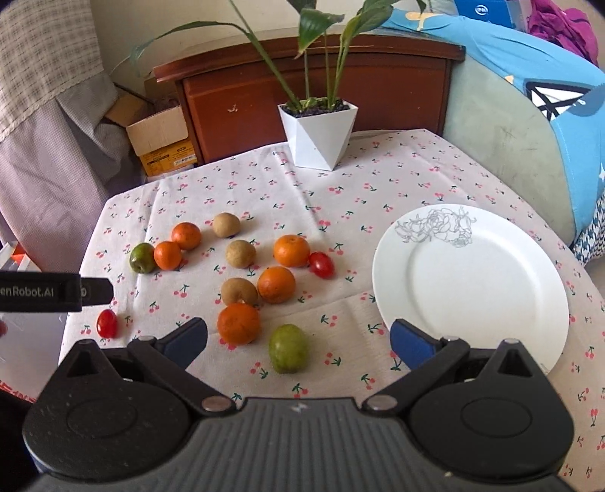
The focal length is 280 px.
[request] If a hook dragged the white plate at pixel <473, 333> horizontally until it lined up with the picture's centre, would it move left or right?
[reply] Left
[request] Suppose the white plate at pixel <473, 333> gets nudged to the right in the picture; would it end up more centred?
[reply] No
